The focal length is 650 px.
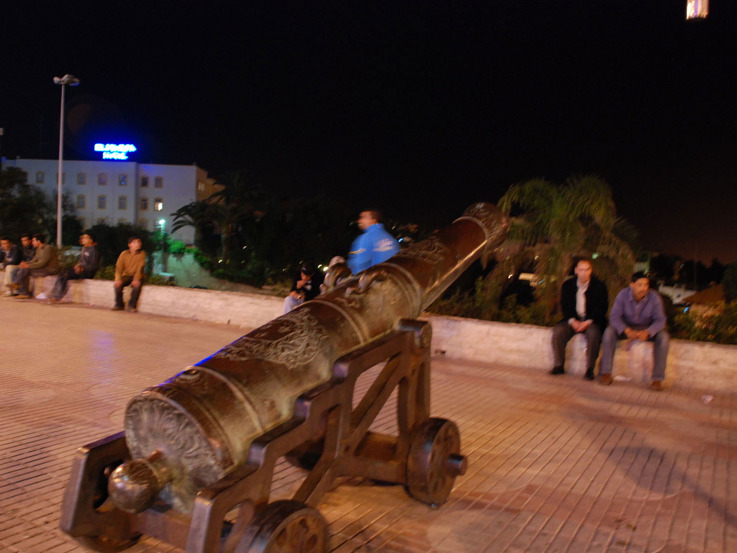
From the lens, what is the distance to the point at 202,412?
2.62 metres

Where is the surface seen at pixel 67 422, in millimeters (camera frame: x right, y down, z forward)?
(-2385, 1156, 5138)

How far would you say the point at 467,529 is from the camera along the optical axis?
11.7 feet

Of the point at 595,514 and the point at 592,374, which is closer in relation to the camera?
the point at 595,514

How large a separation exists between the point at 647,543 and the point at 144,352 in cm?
637

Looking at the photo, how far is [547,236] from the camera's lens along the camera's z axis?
11.5 meters

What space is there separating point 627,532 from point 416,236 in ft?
105

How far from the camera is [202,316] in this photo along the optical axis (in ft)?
36.8

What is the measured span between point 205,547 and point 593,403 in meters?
4.85

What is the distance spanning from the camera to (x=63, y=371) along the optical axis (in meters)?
6.89

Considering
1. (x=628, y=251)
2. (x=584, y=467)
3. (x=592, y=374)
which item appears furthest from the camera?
(x=628, y=251)

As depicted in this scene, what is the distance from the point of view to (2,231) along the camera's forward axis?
37616mm

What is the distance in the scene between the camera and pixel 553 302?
36.1 feet

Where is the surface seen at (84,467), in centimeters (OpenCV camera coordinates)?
(-122, 82, 278)

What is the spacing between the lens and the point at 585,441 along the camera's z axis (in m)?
5.19

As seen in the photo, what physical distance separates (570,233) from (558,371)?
409 centimetres

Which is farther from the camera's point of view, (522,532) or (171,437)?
(522,532)

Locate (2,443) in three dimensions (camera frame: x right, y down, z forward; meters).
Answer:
(-2.59, 1.18, 4.57)

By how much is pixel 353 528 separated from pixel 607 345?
461 cm

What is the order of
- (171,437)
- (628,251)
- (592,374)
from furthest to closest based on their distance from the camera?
(628,251) → (592,374) → (171,437)

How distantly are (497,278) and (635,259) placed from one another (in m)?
2.31

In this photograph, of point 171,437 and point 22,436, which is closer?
point 171,437

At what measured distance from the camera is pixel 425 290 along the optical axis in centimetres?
419
